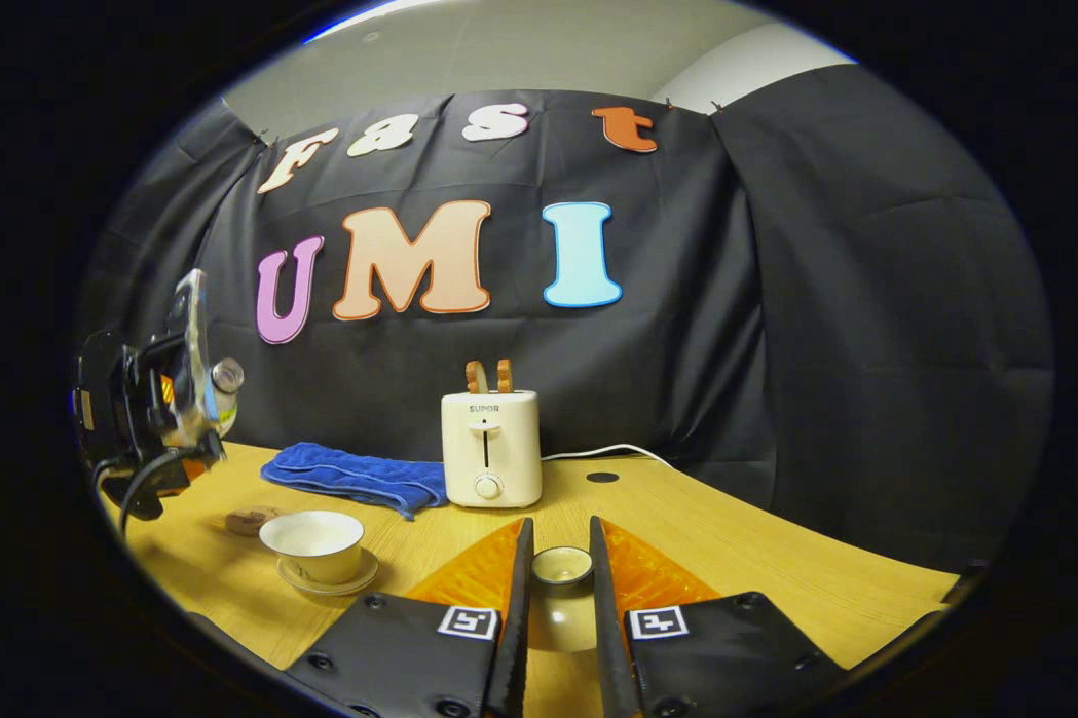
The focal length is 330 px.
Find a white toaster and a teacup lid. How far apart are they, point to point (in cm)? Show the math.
White toaster: pixel (486, 446), depth ≈ 40.3 cm
Teacup lid: pixel (562, 605), depth ≈ 9.3 cm
Gap in the image plane ≈ 9.6 cm
Depth gap = 40.3 - 9.3 = 31.0 cm
Straight-line distance = sqrt(gap in the image plane^2 + depth gap^2) = sqrt(9.6^2 + 31.0^2) = 32.5 cm
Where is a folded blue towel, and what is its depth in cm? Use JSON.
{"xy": [354, 479], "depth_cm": 39.8}
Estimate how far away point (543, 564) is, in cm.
11.6
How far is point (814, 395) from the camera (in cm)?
54.1
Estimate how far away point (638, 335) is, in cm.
69.0
